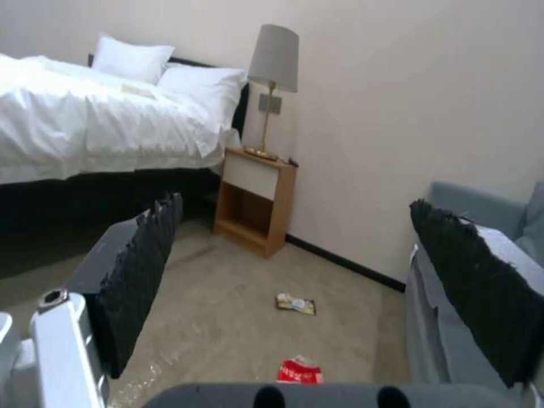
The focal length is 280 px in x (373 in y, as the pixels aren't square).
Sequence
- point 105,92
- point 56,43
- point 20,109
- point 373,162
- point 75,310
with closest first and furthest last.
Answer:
point 75,310 → point 20,109 → point 105,92 → point 373,162 → point 56,43

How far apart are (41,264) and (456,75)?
6.970 ft

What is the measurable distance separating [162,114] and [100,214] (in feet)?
1.39

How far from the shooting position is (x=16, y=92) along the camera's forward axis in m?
0.75

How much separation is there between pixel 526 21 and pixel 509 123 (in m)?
0.38

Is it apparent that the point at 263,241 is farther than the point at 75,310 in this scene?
Yes

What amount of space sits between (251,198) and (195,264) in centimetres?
68.1

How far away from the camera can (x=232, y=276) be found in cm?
138.2

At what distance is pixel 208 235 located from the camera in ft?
5.70

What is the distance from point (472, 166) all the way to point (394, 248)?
1.805 feet

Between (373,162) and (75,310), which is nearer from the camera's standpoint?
(75,310)

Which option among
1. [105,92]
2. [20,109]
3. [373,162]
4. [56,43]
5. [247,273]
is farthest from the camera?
[56,43]

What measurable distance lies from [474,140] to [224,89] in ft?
5.07

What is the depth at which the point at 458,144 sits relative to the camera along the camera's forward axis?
5.165ft

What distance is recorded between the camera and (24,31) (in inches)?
117.85

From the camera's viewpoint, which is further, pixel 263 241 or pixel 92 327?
pixel 263 241

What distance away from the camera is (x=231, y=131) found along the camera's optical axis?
6.393ft

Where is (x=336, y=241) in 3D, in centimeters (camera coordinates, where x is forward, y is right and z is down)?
(188.2, 43.7, 18.8)

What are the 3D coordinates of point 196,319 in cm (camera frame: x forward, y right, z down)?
(104.2, -28.5, 32.7)

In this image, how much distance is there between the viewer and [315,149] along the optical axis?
1906 millimetres

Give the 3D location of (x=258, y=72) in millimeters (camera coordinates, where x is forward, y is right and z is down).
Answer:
(1624, -83, -587)

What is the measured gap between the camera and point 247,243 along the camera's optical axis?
1716mm

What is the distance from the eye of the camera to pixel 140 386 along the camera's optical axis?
29.42 inches
